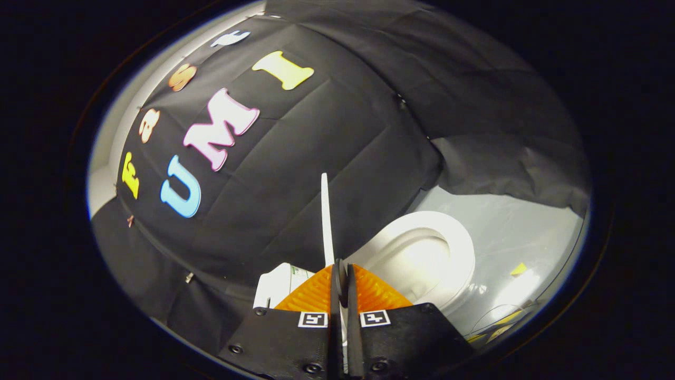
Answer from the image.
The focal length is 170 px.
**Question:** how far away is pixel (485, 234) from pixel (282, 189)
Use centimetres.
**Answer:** 89.2 centimetres

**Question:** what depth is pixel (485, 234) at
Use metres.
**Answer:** 0.513 metres

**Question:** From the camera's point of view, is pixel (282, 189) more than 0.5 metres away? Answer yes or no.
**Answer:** yes

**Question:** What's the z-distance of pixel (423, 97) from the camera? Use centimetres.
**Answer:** 57.5 centimetres

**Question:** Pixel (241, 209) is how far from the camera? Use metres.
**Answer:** 0.707 metres

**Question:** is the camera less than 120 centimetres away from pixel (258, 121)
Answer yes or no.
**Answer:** yes

